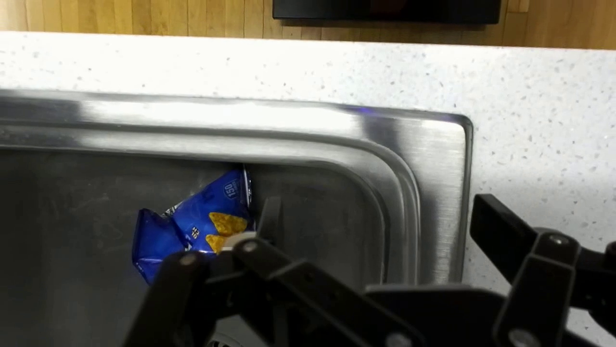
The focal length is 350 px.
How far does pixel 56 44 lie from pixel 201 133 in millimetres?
118

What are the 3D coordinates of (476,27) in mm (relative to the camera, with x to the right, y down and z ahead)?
(481, -414, 1023)

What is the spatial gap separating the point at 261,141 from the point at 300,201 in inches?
5.63

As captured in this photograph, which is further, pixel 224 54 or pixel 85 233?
pixel 85 233

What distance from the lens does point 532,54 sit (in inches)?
8.57

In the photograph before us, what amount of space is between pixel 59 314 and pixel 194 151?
1.060ft

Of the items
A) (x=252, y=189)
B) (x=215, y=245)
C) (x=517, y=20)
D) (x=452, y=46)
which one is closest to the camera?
(x=452, y=46)

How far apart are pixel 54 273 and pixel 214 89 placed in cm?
33.0

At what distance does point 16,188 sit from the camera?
1.132 ft

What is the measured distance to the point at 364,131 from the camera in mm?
231

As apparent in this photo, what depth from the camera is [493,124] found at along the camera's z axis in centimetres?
22.6

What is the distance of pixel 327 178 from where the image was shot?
362 mm

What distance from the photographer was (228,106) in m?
0.235

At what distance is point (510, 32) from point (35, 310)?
1.215 m

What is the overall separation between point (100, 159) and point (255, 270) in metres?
0.358

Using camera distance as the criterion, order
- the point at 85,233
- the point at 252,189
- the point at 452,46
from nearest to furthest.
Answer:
the point at 452,46
the point at 252,189
the point at 85,233

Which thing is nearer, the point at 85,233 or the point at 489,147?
the point at 489,147

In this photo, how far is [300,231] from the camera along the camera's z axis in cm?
38.2

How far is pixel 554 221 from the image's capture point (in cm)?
23.3

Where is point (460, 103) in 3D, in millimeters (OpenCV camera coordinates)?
(96, -42, 226)

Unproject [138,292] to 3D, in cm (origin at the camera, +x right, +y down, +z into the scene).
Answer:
(-20.4, 14.5, 41.6)

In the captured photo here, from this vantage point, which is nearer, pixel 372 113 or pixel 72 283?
pixel 372 113

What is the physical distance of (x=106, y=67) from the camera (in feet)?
0.794
